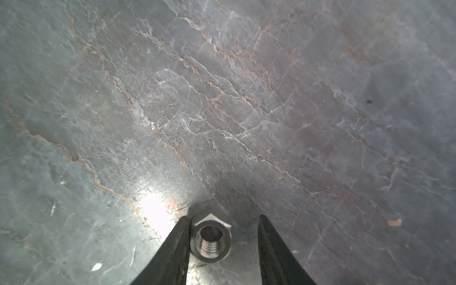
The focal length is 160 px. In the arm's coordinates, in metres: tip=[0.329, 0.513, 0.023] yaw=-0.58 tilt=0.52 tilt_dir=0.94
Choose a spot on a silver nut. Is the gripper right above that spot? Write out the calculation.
Silver nut: pixel (211, 240)
Going straight down, the gripper lands at: (225, 229)
Gap right in the image ≈ -0.008 m
Gap up in the image ≈ -0.009 m
Image right, in the arm's axes = (cos(yaw), sin(yaw)) = (cos(-0.58), sin(-0.58)) = (0.836, -0.548)
Image up, in the arm's axes = (-sin(yaw), cos(yaw)) = (0.548, 0.836)
Move = gap right × image right + gap up × image up = -0.008 × (0.836, -0.548) + (-0.009) × (0.548, 0.836) = (-0.012, -0.003) m
Target = tip + move = (0.329, 0.513) + (-0.012, -0.003) = (0.317, 0.510) m
Distance to move = √((-0.012)² + (-0.003)²) = 0.012 m
Lined up (within 0.02 m)? 0.012 < 0.02, so yes
